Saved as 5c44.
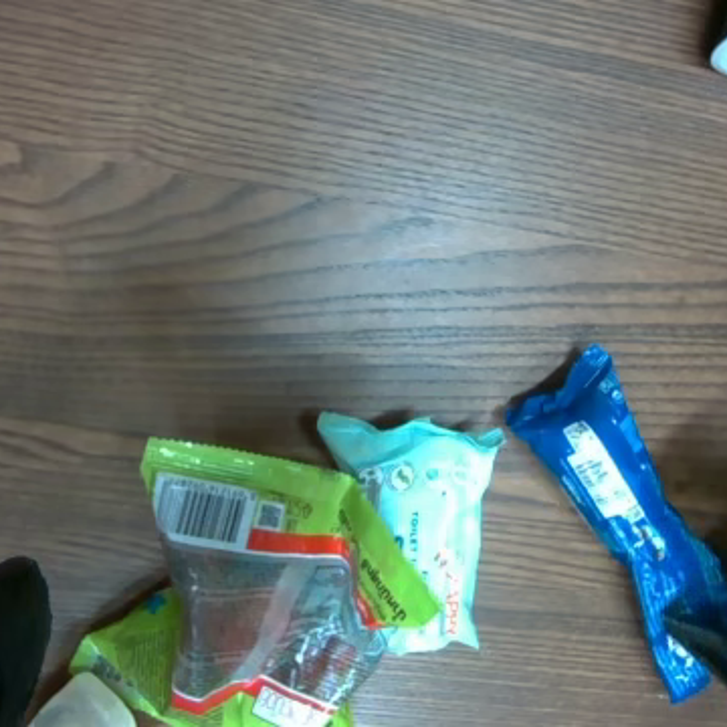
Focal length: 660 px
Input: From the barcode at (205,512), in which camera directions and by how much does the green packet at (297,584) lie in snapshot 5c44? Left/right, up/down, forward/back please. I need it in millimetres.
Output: right 32 mm / down 34 mm / forward 21 mm
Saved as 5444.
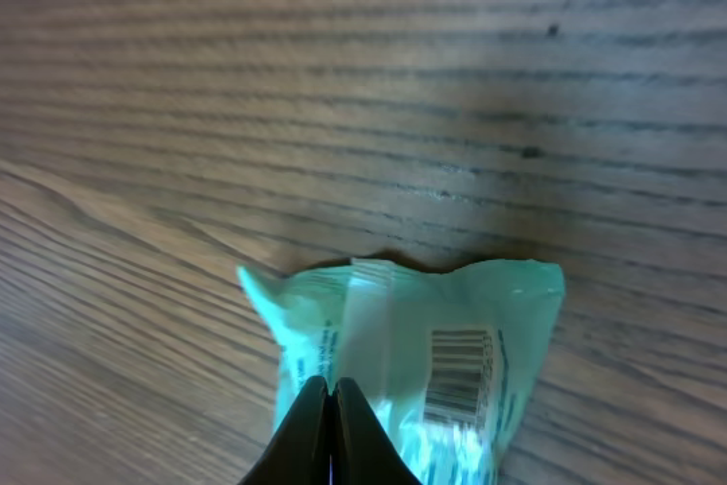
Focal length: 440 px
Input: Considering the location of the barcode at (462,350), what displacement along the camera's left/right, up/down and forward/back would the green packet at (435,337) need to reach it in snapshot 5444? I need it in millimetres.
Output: right 7 mm / down 3 mm / back 1 mm
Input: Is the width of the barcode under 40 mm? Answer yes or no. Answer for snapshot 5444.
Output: yes
